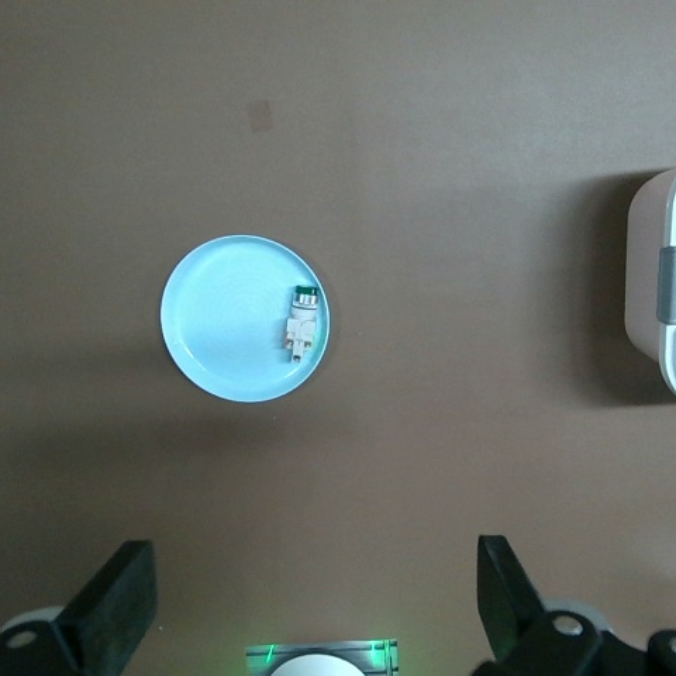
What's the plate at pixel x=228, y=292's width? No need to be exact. I'd say 19 cm.
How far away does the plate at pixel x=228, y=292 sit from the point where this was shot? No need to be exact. Approximately 60 cm.
